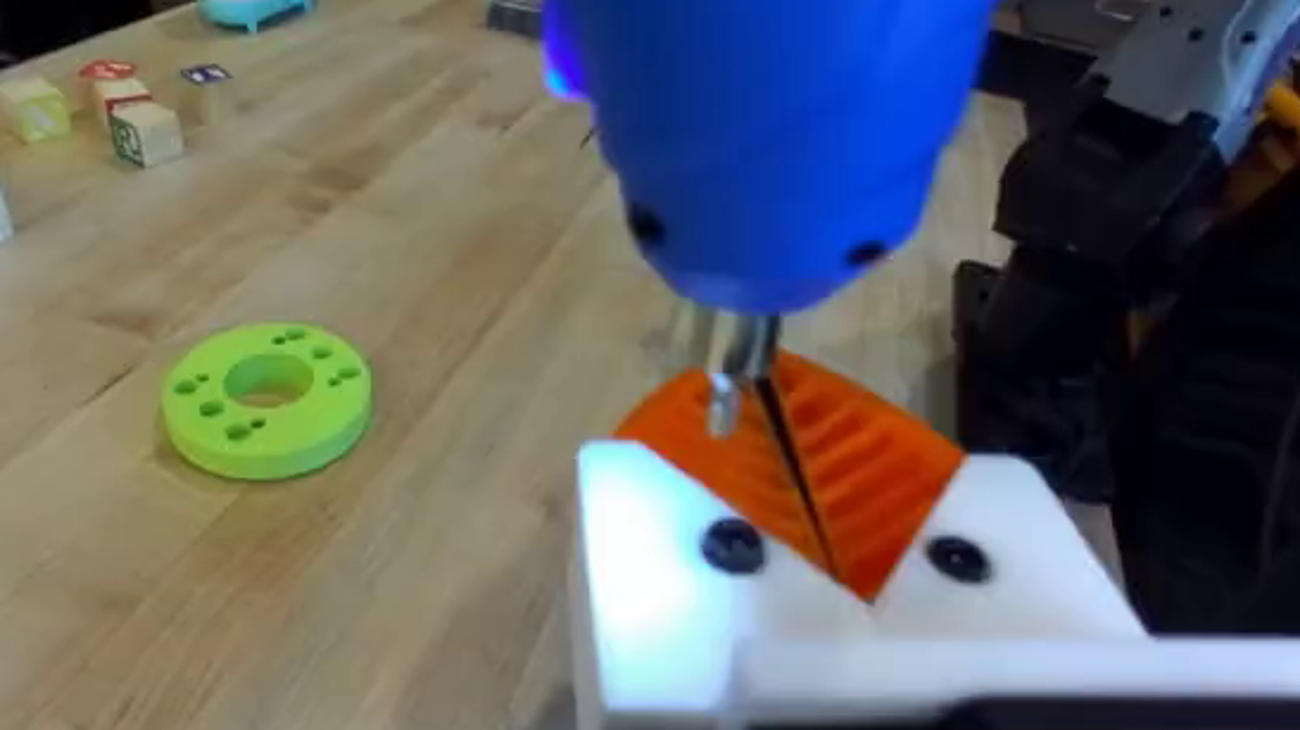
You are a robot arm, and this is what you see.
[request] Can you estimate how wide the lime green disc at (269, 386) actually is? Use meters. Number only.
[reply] 0.086
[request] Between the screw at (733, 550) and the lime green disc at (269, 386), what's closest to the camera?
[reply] screw
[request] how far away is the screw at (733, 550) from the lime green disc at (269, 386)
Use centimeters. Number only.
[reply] 32.3
